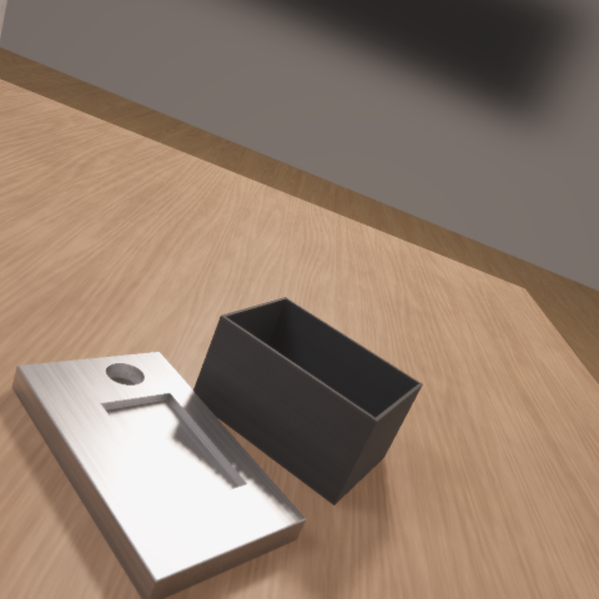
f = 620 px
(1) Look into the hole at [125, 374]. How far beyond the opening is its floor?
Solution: about 0.9 cm
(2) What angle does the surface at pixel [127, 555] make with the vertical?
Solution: about 0 degrees
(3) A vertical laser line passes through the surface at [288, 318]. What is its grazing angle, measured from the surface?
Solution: about 0 degrees
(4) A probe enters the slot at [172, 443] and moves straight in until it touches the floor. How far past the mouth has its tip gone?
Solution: about 0.5 cm
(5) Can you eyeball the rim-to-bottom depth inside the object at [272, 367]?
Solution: about 4.8 cm
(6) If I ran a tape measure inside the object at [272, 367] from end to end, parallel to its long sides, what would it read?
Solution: about 8.8 cm
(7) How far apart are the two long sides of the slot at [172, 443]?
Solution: about 3.5 cm
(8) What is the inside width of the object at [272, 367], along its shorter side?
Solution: about 5.5 cm
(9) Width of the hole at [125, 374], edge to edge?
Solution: about 1.8 cm
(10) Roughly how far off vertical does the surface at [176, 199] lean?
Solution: about 90 degrees
